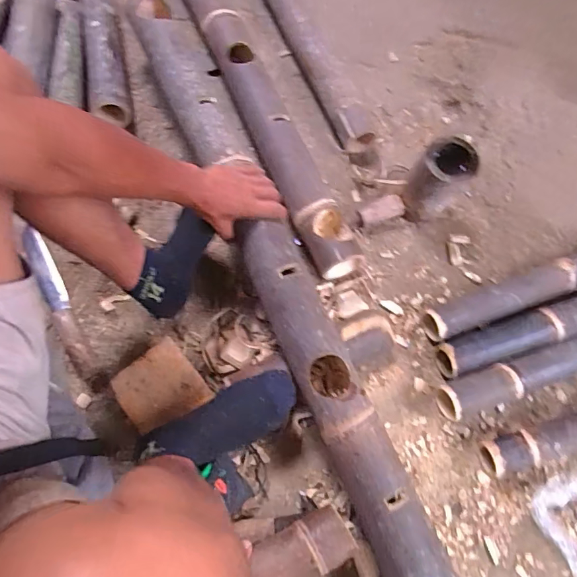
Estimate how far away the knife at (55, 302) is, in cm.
72.6
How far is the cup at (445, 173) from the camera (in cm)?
79.3
